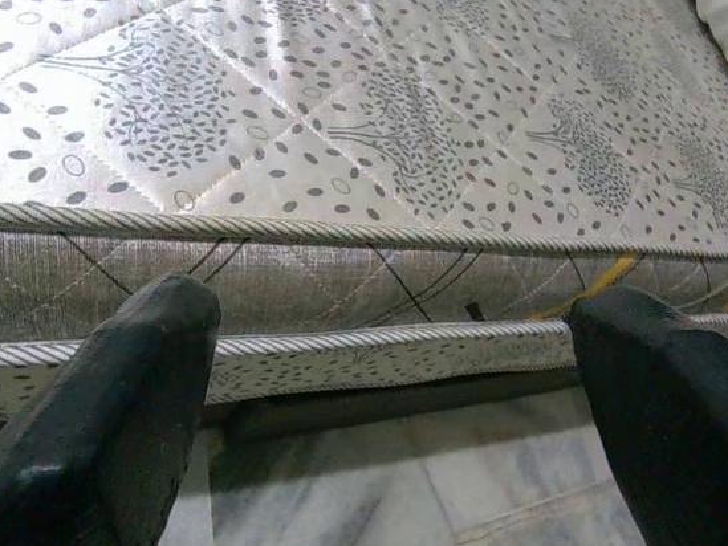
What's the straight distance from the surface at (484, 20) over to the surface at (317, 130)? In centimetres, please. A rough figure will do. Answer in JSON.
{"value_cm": 23}
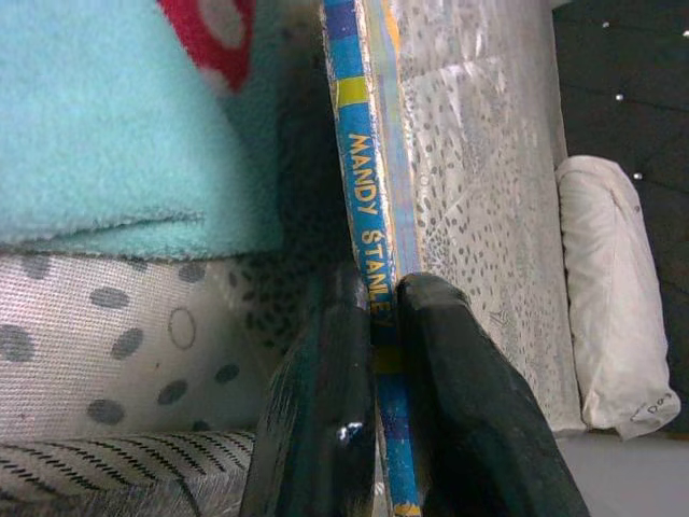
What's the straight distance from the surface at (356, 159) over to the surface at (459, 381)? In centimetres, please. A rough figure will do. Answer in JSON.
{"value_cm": 5}
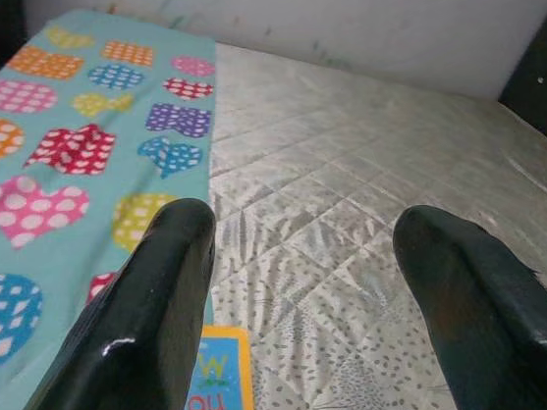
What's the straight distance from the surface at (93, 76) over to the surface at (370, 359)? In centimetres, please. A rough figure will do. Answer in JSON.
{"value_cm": 87}
